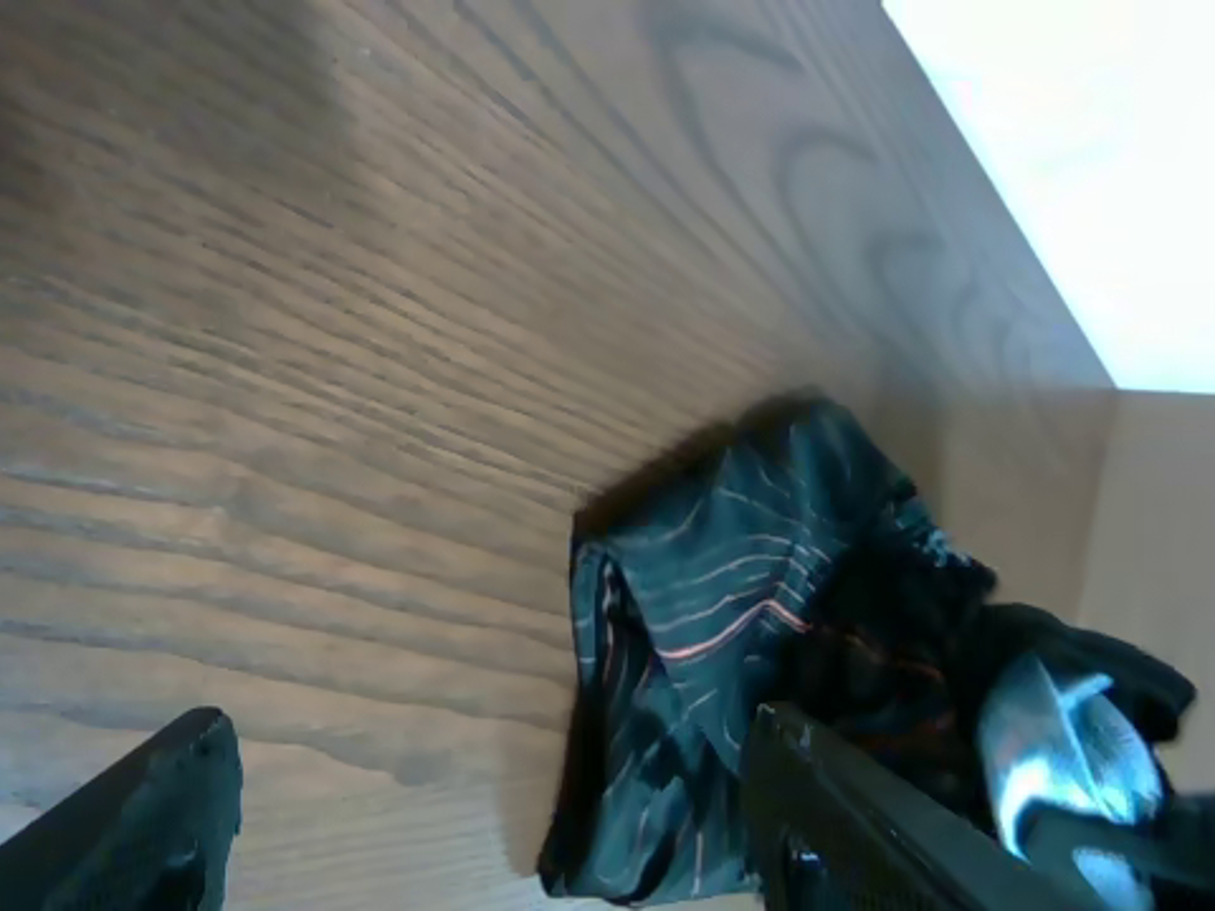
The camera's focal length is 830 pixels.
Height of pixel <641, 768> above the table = 1.7 centimeters
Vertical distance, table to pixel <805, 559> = 2.3 centimeters
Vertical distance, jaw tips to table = 10.7 centimeters
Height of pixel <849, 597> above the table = 3.4 centimeters
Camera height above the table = 17.2 centimeters
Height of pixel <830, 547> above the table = 2.5 centimeters
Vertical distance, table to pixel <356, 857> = 0.0 centimeters
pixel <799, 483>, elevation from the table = 2.1 centimeters
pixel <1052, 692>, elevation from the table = 11.8 centimeters
